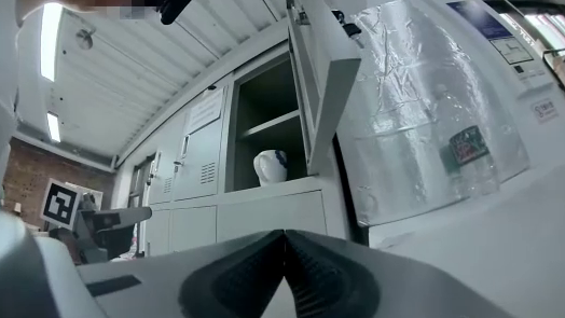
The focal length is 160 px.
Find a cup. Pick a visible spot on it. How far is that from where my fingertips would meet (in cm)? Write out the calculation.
Where the fingertips would meet: pixel (278, 221), depth ≈ 10.7 cm
Cup: pixel (270, 167), depth ≈ 38.2 cm
Forward = object depth − fingertip depth = 38.2 − 10.7 = 27.5 cm
Right of the fingertips ≈ -3.6 cm
Down from the fingertips ≈ 0.1 cm
Total distance = √(forward² + right² + down²) = √(27.5² + (-3.6)² + 0.1²) = 27.7 cm
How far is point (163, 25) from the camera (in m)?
1.07
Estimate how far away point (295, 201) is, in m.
0.31
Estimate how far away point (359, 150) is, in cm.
34.6
